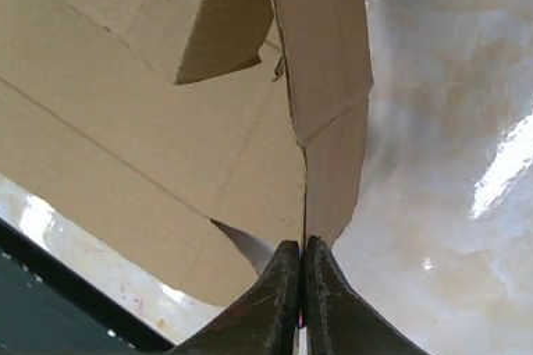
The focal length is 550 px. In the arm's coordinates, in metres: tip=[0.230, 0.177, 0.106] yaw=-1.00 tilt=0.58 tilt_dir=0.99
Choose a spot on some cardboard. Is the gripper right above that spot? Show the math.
Cardboard: pixel (103, 60)
Going straight down, the gripper lands at: (352, 172)
Gap right in the image ≈ -0.122 m
Gap up in the image ≈ 0.033 m
Image right, in the arm's axes = (cos(yaw), sin(yaw)) = (cos(-1.00), sin(-1.00)) = (0.540, -0.841)
Image up, in the arm's axes = (-sin(yaw), cos(yaw)) = (0.841, 0.540)
Move = gap right * image right + gap up * image up = -0.122 * (0.540, -0.841) + 0.033 * (0.841, 0.540) = (-0.038, 0.120) m
Goal = tip + move = (0.230, 0.177) + (-0.038, 0.120) = (0.192, 0.297) m
Length of the move = sqrt((-0.038)^2 + 0.120^2) = 0.126 m
Lined up (within 0.02 m)? 0.126 >= 0.02, so no
